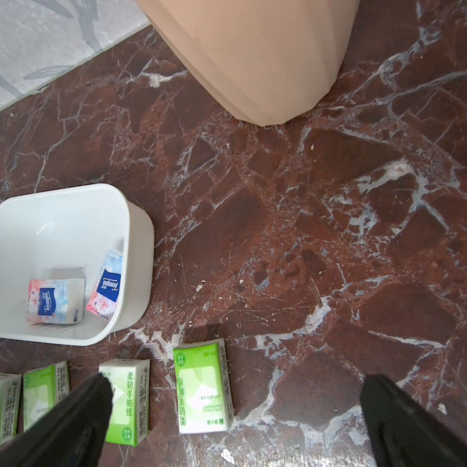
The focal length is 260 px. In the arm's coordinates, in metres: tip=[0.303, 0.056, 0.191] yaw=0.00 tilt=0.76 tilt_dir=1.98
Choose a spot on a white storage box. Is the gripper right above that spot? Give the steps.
White storage box: pixel (49, 234)
Where the gripper would land: (302, 329)
Offset right in the image: about -0.369 m
Offset up in the image: about 0.114 m
Image right, in the arm's axes = (cos(yaw), sin(yaw)) = (cos(0.00), sin(0.00)) = (1.000, 0.000)
Image up, in the arm's axes = (-sin(yaw), cos(yaw)) = (0.000, 1.000)
Move = offset right * image right + offset up * image up = -0.369 * (1.000, 0.000) + 0.114 * (0.000, 1.000) = (-0.369, 0.114) m
New position = tip + move = (0.303, 0.056) + (-0.369, 0.114) = (-0.066, 0.170) m
Distance to move = sqrt((-0.369)^2 + 0.114^2) = 0.386 m
Lined up (within 0.02 m)? 0.386 >= 0.02, so no
